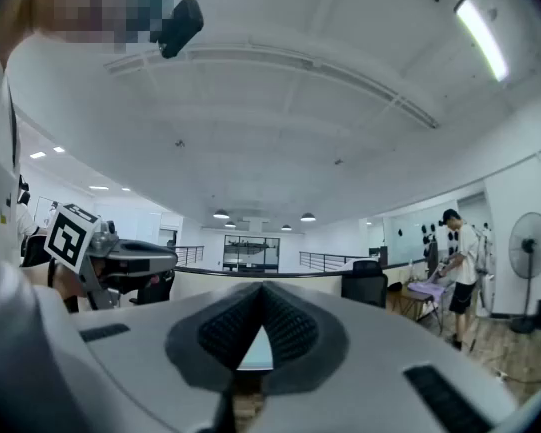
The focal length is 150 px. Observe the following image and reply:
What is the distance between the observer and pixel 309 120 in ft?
8.406

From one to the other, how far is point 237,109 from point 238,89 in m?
0.431

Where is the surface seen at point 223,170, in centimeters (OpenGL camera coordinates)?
(-142.4, 138.8, -431.7)

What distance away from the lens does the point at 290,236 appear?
911.3 centimetres

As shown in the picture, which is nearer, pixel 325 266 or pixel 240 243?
pixel 325 266

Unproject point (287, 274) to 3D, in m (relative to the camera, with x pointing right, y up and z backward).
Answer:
(0.176, -0.595, -1.507)

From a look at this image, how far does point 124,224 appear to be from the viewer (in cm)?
492.7

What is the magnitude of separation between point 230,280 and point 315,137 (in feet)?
10.476

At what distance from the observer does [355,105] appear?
2.062m

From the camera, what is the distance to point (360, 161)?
148.10 inches

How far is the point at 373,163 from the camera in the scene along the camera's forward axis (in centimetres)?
362.6

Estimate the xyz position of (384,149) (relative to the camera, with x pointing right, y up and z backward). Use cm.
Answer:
(290.2, 163.8, -311.0)

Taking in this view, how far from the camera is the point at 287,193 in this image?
5.792m

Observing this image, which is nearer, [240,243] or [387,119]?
[387,119]

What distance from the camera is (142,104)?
6.070ft

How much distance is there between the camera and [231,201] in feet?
21.291

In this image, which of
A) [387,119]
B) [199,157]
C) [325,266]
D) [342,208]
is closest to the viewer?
[387,119]

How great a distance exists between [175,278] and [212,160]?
11.204 ft

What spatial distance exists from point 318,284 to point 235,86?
2.974 metres

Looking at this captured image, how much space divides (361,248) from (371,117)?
3.874m

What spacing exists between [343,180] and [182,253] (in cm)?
686.9

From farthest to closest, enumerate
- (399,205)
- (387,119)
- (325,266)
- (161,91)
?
(325,266) → (399,205) → (387,119) → (161,91)

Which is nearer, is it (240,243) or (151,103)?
(151,103)
